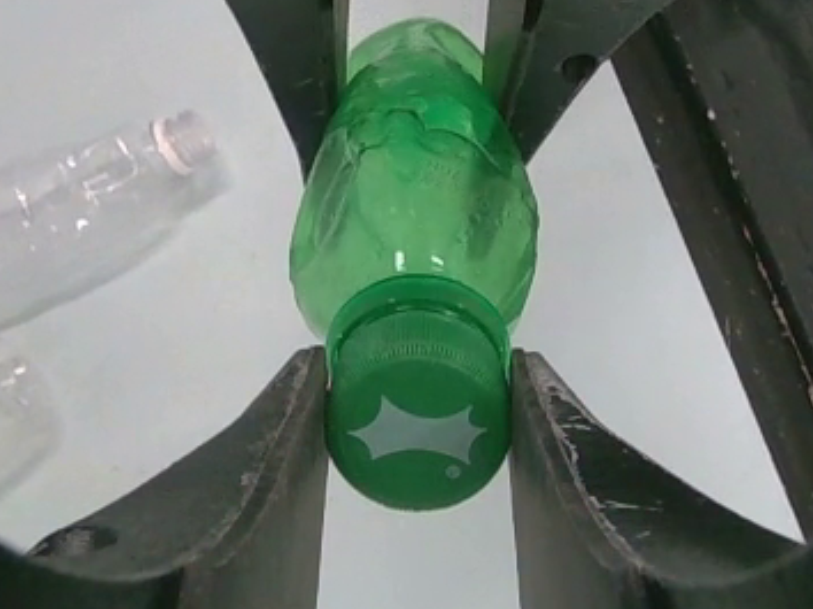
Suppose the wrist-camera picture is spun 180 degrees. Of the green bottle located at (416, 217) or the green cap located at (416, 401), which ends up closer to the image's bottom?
the green bottle

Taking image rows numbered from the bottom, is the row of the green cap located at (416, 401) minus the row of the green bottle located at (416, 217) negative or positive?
negative

